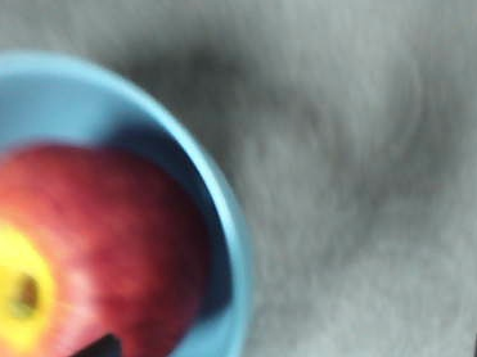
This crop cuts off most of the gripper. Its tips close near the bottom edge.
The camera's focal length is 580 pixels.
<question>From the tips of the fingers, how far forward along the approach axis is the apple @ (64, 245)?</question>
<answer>19 millimetres</answer>
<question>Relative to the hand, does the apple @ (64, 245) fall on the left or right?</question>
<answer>Left</answer>
